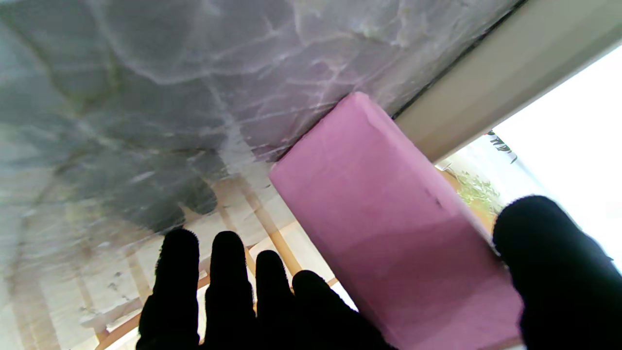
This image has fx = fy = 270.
Q: What's farther from the viewpoint: point (135, 304) or point (147, 284)? Reply in plain English.
A: Point (135, 304) is more distant.
Q: Estimate how far point (147, 284) lies from point (441, 333) in the physical scene. No need to be exact. Reply in plain English.
A: I'd say 211 mm.
Q: Tell me the distance from the camera to point (295, 267). No need to be exact. Reply in plain English.
A: The camera is 386 mm from point (295, 267).
Q: Would you say point (96, 178) sits under 51 mm away from the camera?
A: no
Q: Could you figure out which of point (230, 220) and point (343, 123) is farther away? Reply in plain English.
A: Point (230, 220) lies farther out.
Q: Please verify whether the lens is less than 200 mm from point (441, 333).
A: yes
